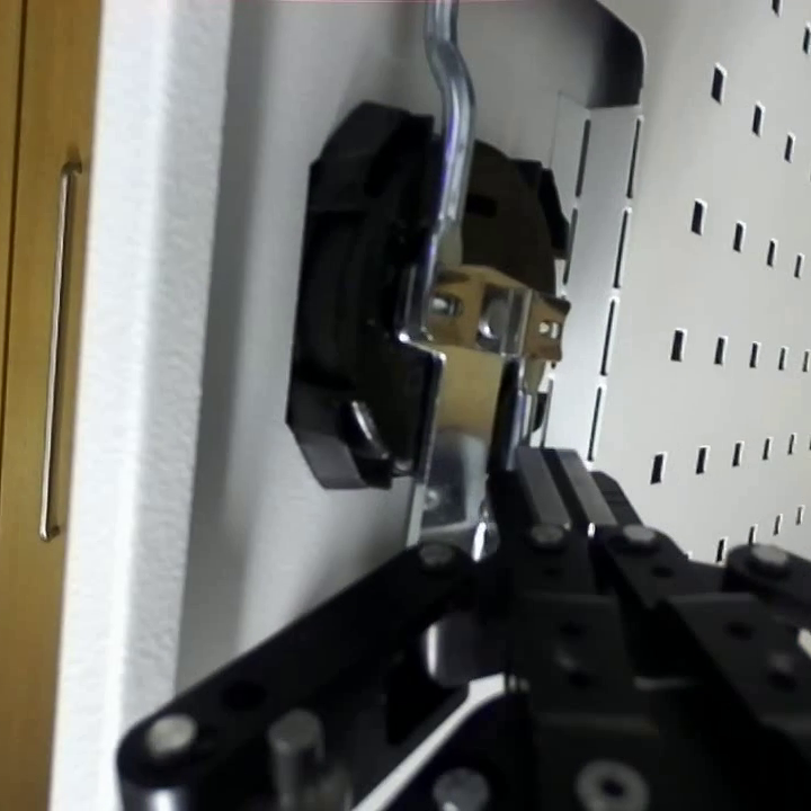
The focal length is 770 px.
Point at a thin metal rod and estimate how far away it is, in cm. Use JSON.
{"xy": [48, 527], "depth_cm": 140.0}
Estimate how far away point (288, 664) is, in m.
0.098
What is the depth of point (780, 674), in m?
0.089
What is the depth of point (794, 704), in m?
0.083
